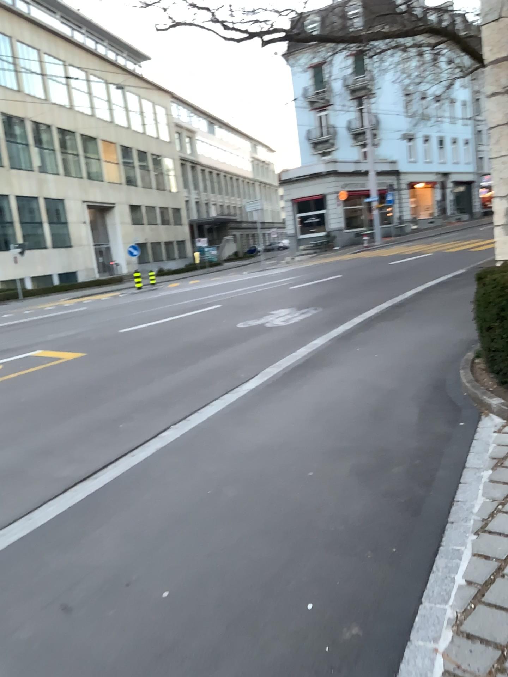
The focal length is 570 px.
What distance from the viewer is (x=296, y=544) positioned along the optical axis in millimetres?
2758

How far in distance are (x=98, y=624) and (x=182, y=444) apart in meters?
2.21

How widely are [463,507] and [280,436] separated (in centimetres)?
171

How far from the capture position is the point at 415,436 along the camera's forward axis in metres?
3.85

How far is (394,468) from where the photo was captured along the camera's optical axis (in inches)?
134

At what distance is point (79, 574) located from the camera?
2854 mm

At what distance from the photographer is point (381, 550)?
2.59 metres

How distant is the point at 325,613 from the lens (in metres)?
2.22

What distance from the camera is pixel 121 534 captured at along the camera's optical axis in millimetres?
3209

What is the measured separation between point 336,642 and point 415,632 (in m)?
0.29

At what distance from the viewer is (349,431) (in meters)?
4.17

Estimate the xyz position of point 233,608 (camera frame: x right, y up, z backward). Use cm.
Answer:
(-8, -116, -236)

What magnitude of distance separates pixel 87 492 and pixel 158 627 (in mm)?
1839

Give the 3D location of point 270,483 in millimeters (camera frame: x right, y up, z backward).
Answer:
(106, -946, -3502)

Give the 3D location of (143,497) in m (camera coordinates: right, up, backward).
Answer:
(-0.71, -1.08, -3.67)

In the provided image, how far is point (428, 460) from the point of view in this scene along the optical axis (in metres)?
3.43
